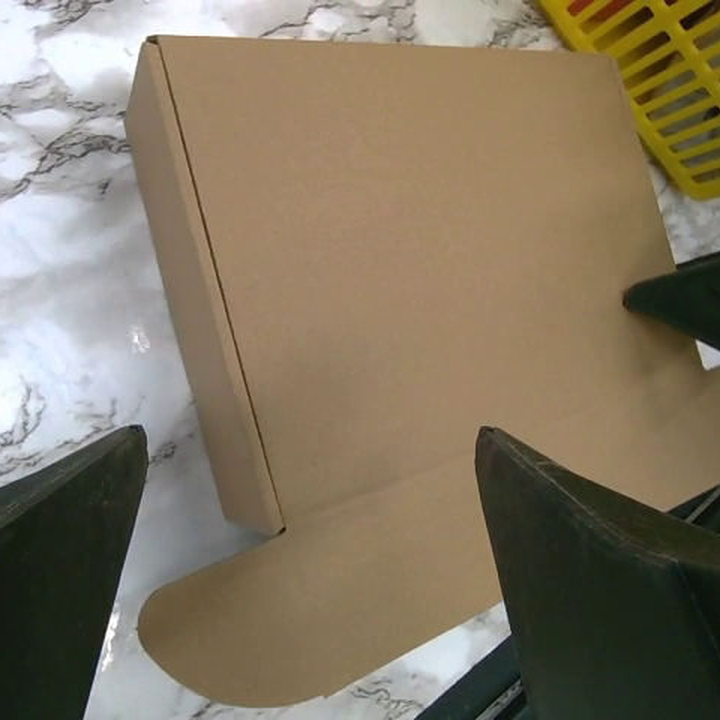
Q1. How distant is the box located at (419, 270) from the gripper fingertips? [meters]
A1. about 0.116m

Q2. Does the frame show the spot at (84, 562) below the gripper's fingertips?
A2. yes

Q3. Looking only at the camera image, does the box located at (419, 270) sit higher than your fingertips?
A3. yes

